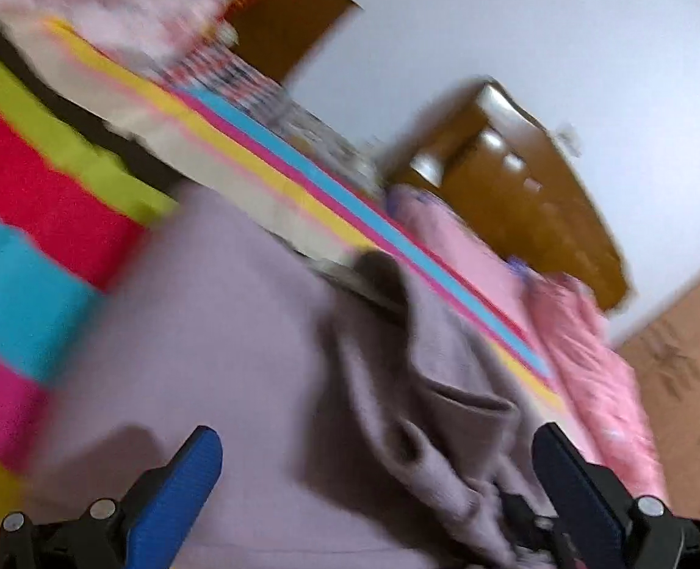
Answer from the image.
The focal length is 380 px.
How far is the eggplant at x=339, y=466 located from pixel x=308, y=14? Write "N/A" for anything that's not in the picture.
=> N/A
Where in the image can you see a pink quilt? Write "N/A" for anything that's not in the picture.
=> x=594, y=350
